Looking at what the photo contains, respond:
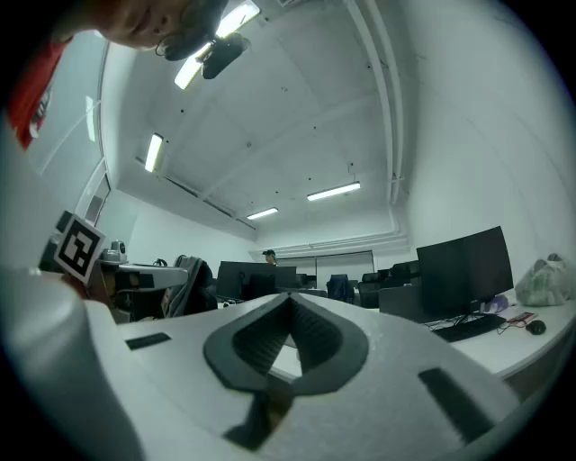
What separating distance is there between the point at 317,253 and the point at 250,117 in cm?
383.9

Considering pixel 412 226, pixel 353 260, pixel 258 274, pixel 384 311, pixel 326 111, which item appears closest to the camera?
pixel 384 311

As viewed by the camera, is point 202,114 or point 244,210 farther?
point 244,210

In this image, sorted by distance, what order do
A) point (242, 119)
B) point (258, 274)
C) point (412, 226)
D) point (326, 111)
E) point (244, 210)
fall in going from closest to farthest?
1. point (258, 274)
2. point (326, 111)
3. point (242, 119)
4. point (412, 226)
5. point (244, 210)

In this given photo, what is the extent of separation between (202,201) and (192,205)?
16.21 inches

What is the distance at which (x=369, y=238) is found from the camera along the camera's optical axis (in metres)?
3.12

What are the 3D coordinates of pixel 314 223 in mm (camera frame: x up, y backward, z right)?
(123, -4385, 829)

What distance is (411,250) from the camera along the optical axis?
258.6 cm

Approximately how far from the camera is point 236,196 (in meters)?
4.16

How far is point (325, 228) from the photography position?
13.520 feet

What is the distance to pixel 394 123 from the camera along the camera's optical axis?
152.1 centimetres

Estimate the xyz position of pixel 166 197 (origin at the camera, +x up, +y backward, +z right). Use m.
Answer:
(0.890, -3.182, -3.666)

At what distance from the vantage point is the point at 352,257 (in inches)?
144.54

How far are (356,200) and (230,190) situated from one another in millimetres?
3758

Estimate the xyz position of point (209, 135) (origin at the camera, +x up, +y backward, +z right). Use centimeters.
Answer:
(180.3, -213.7, -156.5)

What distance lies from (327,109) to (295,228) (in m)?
3.62

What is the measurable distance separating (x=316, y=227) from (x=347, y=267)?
157.0 centimetres

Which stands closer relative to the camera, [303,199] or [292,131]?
[292,131]

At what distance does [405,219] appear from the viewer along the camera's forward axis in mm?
2805

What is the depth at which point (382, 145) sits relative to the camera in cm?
210.3

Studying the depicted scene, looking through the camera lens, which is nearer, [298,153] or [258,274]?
[258,274]

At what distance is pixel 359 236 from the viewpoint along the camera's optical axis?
10.201 ft

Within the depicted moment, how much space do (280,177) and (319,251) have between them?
243.6cm
